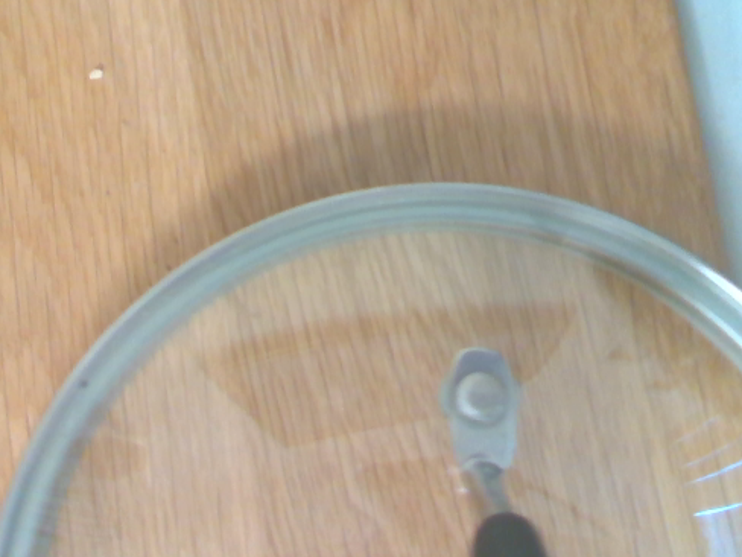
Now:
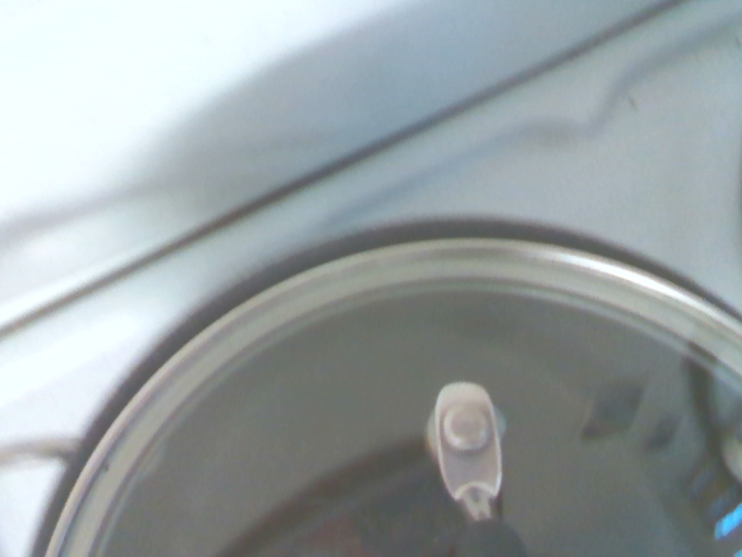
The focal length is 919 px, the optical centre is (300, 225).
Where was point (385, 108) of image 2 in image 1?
out of view
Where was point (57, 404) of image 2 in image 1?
out of view
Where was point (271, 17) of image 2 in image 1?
out of view
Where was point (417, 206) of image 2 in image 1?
out of view
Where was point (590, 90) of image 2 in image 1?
out of view
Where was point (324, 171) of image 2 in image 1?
out of view
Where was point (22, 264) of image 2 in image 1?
out of view
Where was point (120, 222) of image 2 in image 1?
out of view
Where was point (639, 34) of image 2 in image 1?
out of view
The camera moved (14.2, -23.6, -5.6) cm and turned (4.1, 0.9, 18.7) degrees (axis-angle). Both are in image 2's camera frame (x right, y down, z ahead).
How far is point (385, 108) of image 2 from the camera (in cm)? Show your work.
Same point in image 1: out of view, so can't triangulate
Depth ≈ 29.1 cm
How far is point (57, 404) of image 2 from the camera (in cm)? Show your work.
Same point in image 1: out of view, so can't triangulate
Depth ≈ 29.8 cm
